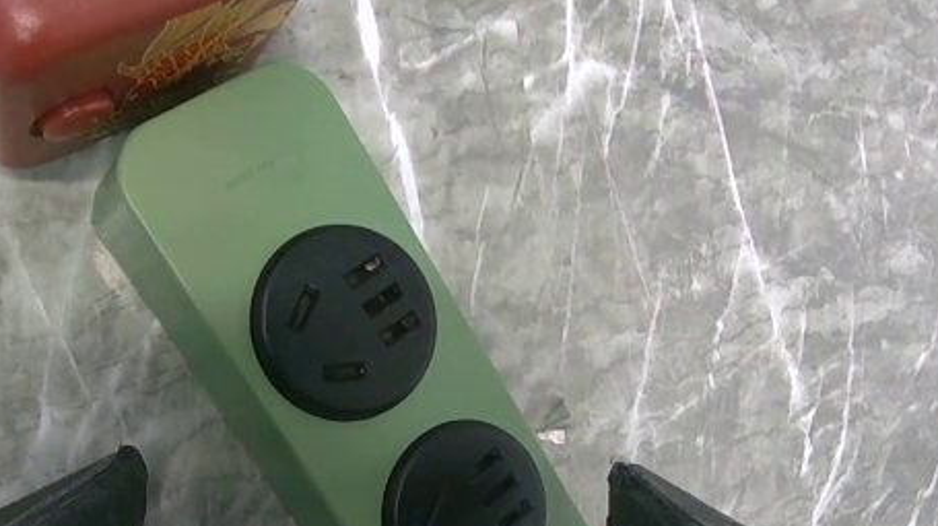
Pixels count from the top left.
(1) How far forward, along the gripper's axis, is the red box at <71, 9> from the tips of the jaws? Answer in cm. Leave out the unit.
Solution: 2.4
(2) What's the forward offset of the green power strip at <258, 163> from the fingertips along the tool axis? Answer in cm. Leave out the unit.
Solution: 4.1
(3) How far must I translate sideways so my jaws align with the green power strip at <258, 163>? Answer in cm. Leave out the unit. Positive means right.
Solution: -2.1
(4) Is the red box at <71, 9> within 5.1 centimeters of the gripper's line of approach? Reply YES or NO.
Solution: NO.
